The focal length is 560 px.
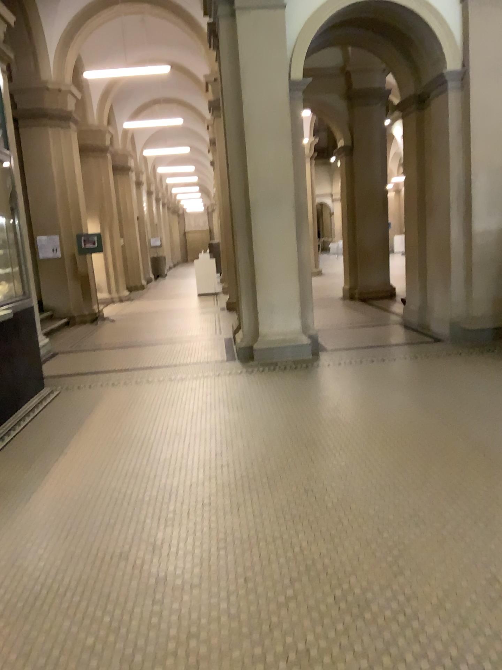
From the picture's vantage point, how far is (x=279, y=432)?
4207 millimetres

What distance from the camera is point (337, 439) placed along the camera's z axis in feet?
13.0

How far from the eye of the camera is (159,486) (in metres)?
3.40

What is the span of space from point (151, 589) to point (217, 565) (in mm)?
307

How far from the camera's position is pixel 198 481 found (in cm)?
344

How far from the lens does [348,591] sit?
2285 mm

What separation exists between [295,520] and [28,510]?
1550 millimetres

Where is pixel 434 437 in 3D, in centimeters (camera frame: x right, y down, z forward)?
(127, 73, 390)

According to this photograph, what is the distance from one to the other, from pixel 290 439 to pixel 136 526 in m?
1.43

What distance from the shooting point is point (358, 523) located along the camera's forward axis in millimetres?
2803

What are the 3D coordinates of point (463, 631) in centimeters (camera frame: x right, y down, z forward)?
(76, 108, 203)

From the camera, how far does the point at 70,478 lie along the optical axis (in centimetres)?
360

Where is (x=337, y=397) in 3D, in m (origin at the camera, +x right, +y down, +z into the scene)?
(0.75, 0.57, 4.93)

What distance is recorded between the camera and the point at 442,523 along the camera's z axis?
2.74 meters

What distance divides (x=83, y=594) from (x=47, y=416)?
2768mm

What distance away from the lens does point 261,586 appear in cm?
236
